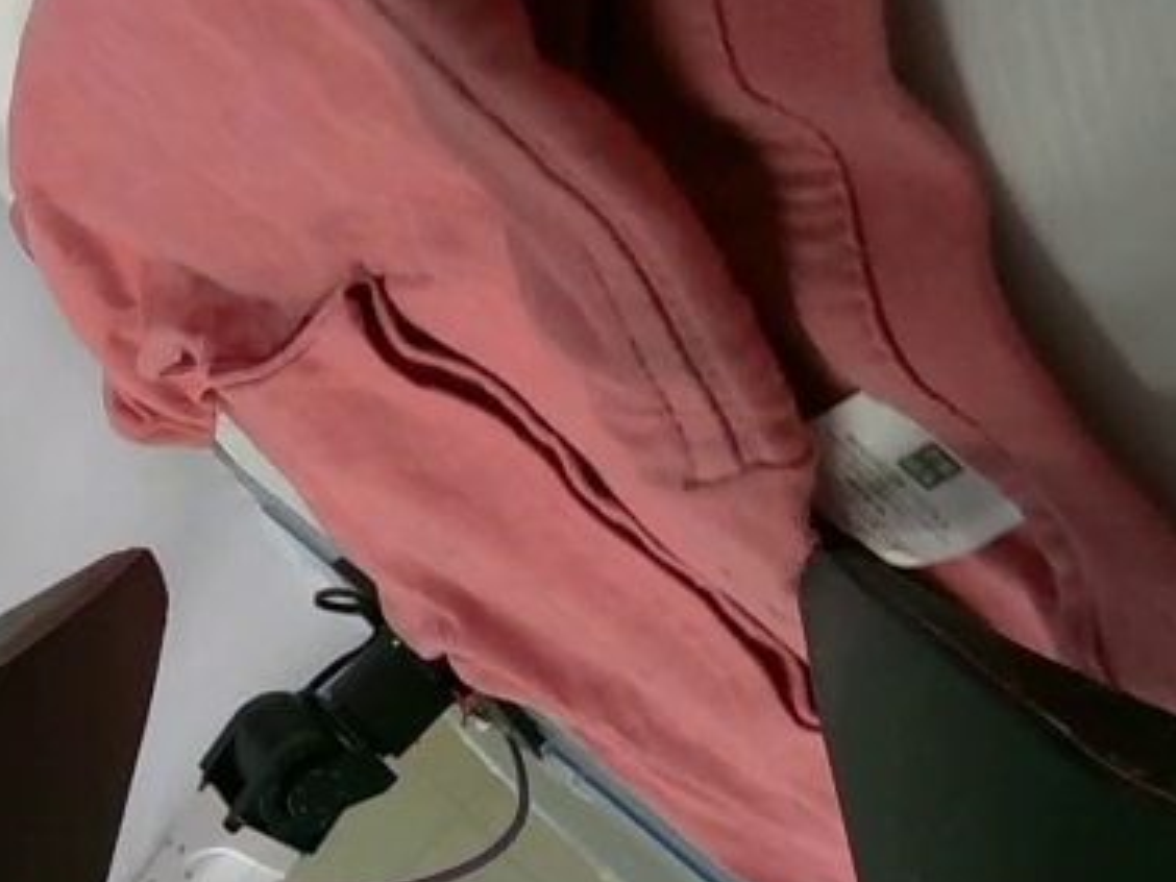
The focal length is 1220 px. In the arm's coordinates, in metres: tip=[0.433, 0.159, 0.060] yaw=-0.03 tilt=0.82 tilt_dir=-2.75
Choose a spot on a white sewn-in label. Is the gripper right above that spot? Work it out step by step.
White sewn-in label: at (899, 492)
Where the gripper would land: (610, 442)
Error right in the image ≈ 0.031 m
Error up in the image ≈ 0.013 m (measured parallel to the ground, though from here the point appears below the landing spot)
Image right, in the arm's axes = (cos(yaw), sin(yaw)) = (cos(-0.03), sin(-0.03)) = (1.000, -0.030)
Image up, in the arm's axes = (-sin(yaw), cos(yaw)) = (0.030, 1.000)
Move = error right × image right + error up × image up = 0.031 × (1.000, -0.030) + 0.013 × (0.030, 1.000) = (0.031, 0.012) m
Goal = tip + move = (0.433, 0.159) + (0.031, 0.012) = (0.464, 0.171) m
Distance to move = √(0.031² + 0.012²) = 0.033 m
Lined up (within 0.02 m)? 0.033 ≥ 0.02, so no
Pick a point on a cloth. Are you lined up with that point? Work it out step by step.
Cloth: at (473, 148)
Where the gripper would land: (610, 442)
Error right in the image ≈ -0.023 m
Error up in the image ≈ 0.042 m
Image right, in the arm's axes = (cos(yaw), sin(yaw)) = (cos(-0.03), sin(-0.03)) = (1.000, -0.030)
Image up, in the arm's axes = (-sin(yaw), cos(yaw)) = (0.030, 1.000)
Move = error right × image right + error up × image up = -0.023 × (1.000, -0.030) + 0.042 × (0.030, 1.000) = (-0.022, 0.043) m
Goal = tip + move = (0.433, 0.159) + (-0.022, 0.043) = (0.411, 0.202) m
Distance to move = √((-0.022)² + 0.043²) = 0.048 m
Lined up (within 0.02 m)? 0.048 ≥ 0.02, so no
